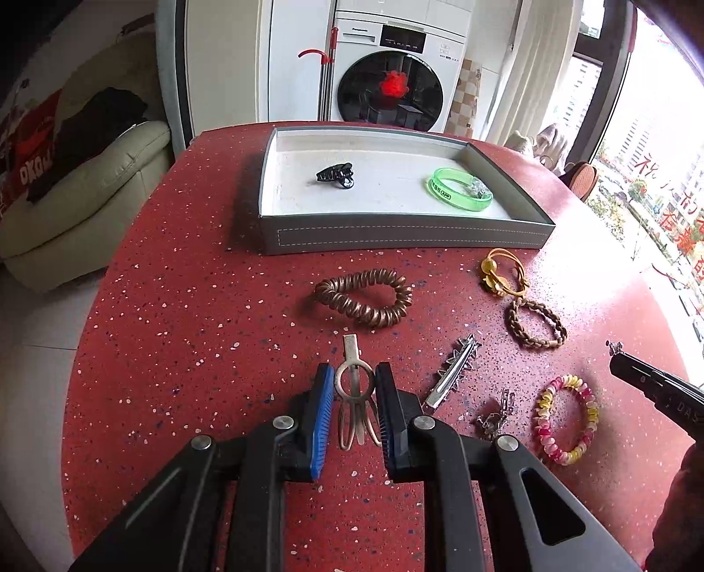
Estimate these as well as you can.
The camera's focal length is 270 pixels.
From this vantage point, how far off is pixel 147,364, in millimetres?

136 millimetres.

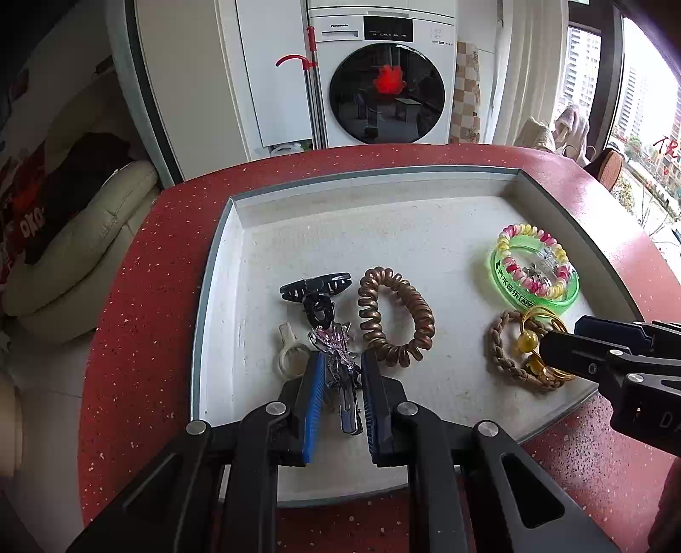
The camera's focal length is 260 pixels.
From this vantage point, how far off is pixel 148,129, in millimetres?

562 millimetres.

